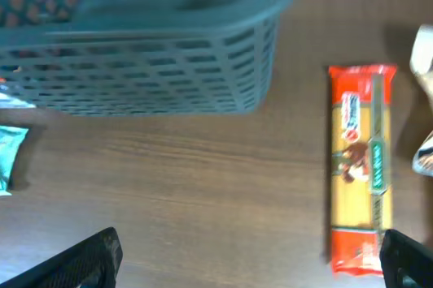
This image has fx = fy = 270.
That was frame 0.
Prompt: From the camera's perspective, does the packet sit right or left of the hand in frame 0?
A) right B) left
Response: A

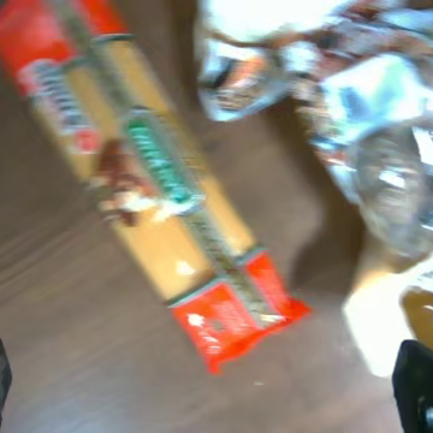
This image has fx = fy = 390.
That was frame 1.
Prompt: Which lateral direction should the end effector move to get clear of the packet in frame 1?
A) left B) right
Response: B

